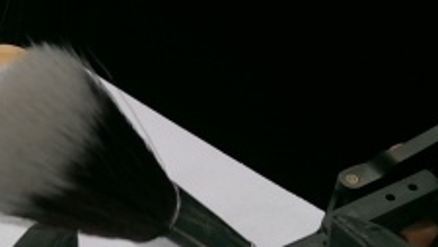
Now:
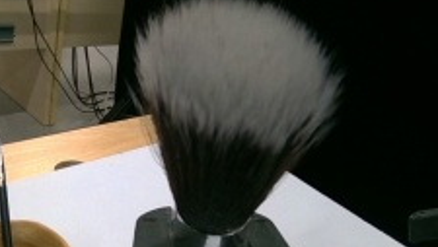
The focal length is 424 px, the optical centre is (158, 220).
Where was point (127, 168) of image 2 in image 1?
out of view
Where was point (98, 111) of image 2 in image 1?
out of view
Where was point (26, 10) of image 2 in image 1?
out of view
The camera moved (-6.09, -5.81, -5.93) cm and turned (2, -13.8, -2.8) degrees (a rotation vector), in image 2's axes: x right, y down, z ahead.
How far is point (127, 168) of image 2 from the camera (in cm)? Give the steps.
Same point in image 1: out of view, so can't triangulate
Depth by eye ~ 50.1 cm
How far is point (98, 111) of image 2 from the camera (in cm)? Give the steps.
Same point in image 1: out of view, so can't triangulate
Depth by eye ~ 195.4 cm
